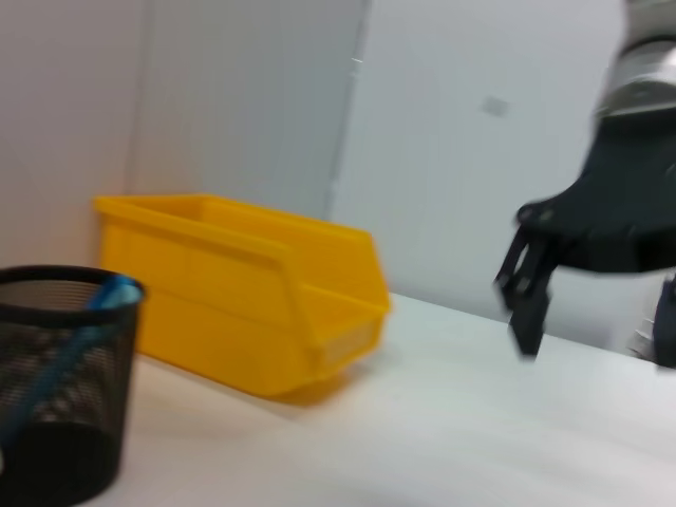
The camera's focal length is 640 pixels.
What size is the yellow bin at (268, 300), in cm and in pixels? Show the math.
Physical span ≈ 23.5 cm
Edges: (103, 264), (382, 329)
Span in the image = √((382 − 103)² + (329 − 264)²) = 286 px
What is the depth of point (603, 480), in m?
0.439
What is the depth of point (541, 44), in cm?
77.2
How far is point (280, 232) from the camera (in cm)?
58.7
